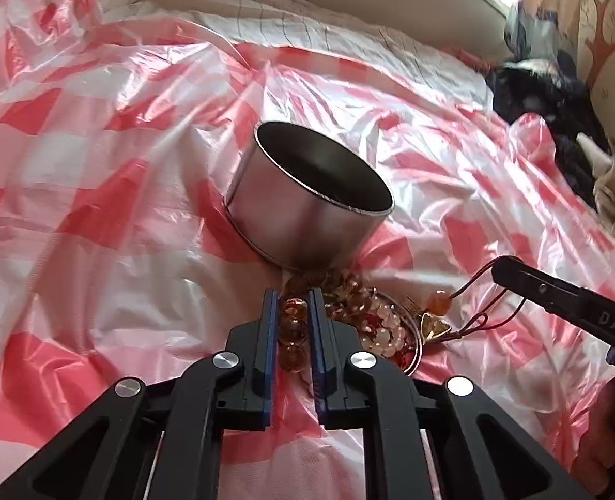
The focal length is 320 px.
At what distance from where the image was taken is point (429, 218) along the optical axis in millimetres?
268

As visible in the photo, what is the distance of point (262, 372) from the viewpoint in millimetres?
78

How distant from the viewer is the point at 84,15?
28.8 cm

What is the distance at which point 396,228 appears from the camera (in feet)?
0.827

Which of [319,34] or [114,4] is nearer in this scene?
[114,4]

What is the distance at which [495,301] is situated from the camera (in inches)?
9.37

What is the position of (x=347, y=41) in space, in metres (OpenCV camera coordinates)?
(0.107, -0.510, 0.660)

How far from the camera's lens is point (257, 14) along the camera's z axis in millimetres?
595

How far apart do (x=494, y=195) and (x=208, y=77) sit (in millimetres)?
366

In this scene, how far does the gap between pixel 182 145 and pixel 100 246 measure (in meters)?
0.093

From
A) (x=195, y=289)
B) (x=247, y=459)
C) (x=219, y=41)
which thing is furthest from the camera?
(x=219, y=41)

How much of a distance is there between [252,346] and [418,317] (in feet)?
0.453

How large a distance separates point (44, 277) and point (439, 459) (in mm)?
161

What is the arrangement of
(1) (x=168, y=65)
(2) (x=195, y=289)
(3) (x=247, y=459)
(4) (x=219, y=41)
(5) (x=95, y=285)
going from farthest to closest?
(4) (x=219, y=41)
(1) (x=168, y=65)
(2) (x=195, y=289)
(5) (x=95, y=285)
(3) (x=247, y=459)

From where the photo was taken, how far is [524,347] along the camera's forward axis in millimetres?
187

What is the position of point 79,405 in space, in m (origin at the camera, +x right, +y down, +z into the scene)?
(-0.090, 0.066, 0.093)

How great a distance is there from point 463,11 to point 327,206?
54.30 inches

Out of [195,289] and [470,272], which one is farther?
[470,272]

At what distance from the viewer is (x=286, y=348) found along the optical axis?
138mm

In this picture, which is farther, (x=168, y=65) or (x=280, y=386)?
(x=168, y=65)

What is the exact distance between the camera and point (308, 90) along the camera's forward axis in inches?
15.48

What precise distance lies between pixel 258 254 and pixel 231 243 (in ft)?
0.054

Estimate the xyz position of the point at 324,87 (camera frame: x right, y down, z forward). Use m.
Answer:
(0.028, -0.240, 0.428)
